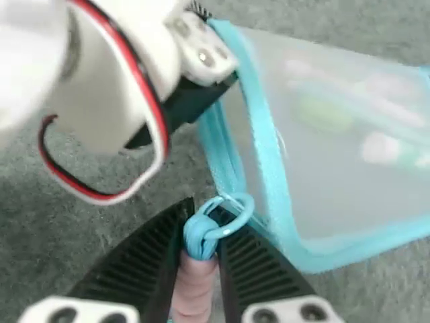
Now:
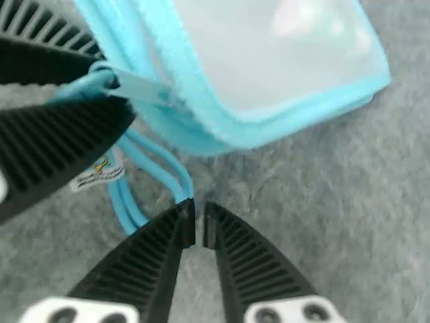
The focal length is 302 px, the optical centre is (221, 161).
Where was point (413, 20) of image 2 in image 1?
out of view
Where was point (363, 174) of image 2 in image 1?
[392, 252]
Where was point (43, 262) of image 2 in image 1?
hidden
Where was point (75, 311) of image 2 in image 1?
on the gripper
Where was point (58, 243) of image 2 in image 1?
hidden
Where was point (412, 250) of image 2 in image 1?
out of view
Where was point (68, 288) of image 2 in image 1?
hidden
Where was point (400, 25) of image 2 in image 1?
out of view
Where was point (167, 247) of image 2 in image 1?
on the gripper
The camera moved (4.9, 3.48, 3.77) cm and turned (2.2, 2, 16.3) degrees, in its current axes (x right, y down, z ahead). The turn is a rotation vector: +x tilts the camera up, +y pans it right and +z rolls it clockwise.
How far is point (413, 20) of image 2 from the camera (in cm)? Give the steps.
Same point in image 1: out of view, so can't triangulate
Depth ~ 25.8 cm
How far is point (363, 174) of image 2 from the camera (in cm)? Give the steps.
Same point in image 1: (392, 252)
Lens distortion: small
Without the rotation = (392, 252) rotated by (-2.2, -2, -16.3) degrees = (400, 213)
Disparity in y = 213 - 174 = 39 px
Pixels from centre = 213 - 161 = 52 px
Depth = (focal length * move down - pixels from centre * move ahead) / disparity = (302 * 3.48 - 52 * 3.77) / 39 = (1050.96 - 196.04) / 39 = 854.92 / 39 = 21.9 cm
